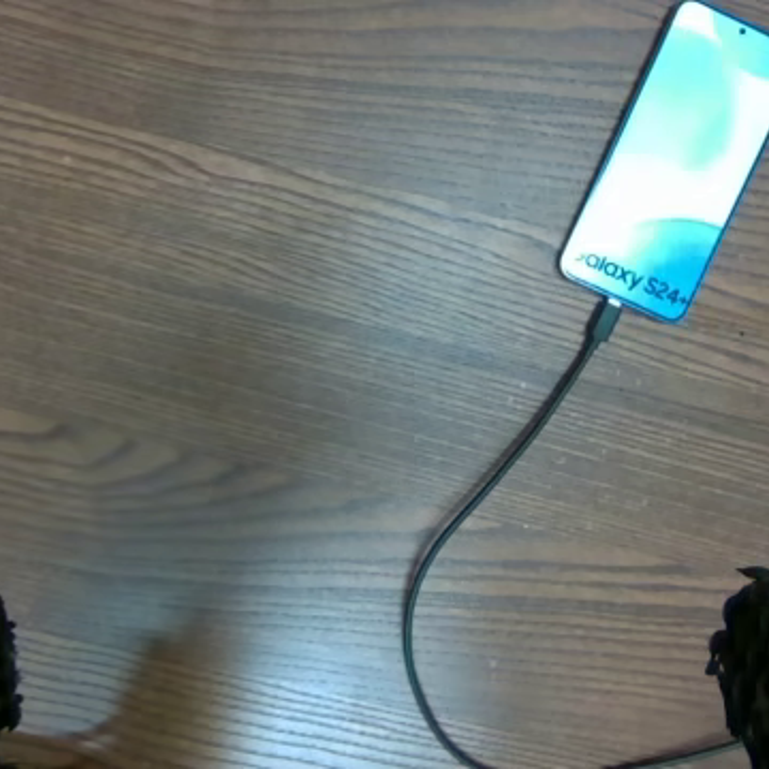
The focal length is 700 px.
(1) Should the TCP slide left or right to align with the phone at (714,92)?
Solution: I'd say right.
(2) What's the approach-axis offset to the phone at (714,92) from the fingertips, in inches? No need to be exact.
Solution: Close to 13 in.
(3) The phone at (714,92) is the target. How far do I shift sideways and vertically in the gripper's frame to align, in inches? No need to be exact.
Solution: Move 8 in right and 2 in up.
